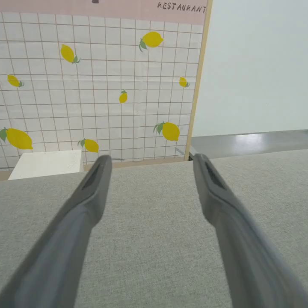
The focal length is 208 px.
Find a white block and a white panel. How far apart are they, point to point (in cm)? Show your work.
White block: at (47, 164), depth ≈ 73.3 cm
White panel: at (278, 64), depth ≈ 106.0 cm
Offset in the image plane ≈ 114.9 cm
Depth offset = 106.0 - 73.3 = 32.7 cm
Distance = sqrt(offset in the image plane^2 + depth offset^2) = sqrt(114.9^2 + 32.7^2) = 119.5 cm
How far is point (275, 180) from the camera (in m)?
0.34
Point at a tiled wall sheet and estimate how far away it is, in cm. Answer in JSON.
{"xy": [22, 85], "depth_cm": 67.6}
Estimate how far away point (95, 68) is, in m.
0.70
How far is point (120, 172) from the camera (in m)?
0.35
